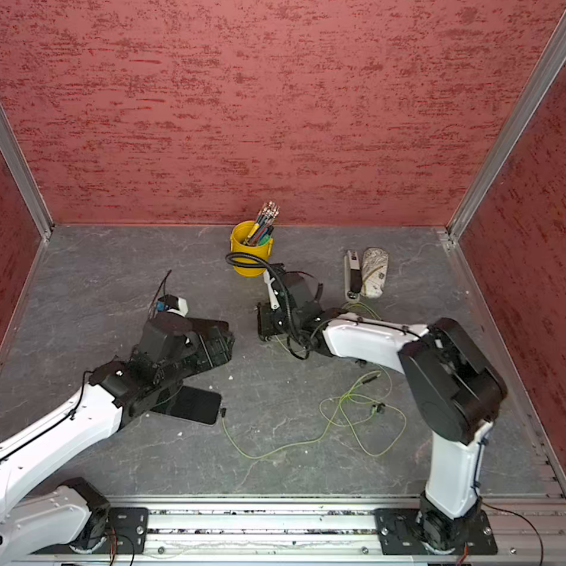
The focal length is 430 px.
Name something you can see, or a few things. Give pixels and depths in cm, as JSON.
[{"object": "pens and pencils bunch", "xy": [261, 232], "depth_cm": 104.9}]
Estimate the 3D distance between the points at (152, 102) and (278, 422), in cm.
75.2
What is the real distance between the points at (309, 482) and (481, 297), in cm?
70.7
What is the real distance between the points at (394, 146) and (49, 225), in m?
0.973
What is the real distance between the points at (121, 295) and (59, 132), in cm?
42.4
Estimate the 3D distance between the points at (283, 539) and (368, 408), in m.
0.305
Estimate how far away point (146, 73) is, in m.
0.915
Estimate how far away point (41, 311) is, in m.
1.051
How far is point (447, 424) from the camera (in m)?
0.527
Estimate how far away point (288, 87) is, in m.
0.939
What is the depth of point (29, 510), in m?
0.551
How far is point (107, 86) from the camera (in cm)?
94.2
